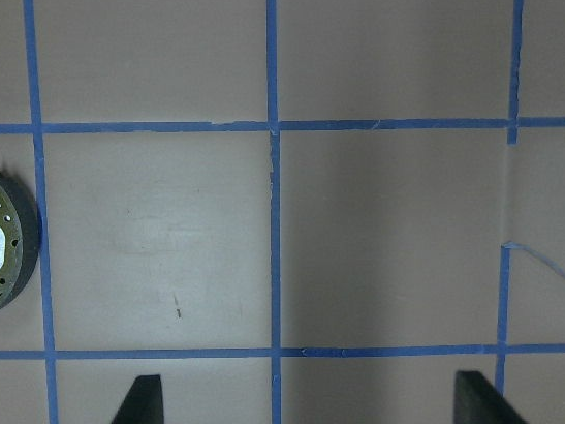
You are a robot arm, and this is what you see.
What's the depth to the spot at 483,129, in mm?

492 mm

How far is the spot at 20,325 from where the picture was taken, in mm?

503 mm

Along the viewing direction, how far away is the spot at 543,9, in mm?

478 mm

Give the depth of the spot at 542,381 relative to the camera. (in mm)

529 mm

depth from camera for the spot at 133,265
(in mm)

499 mm

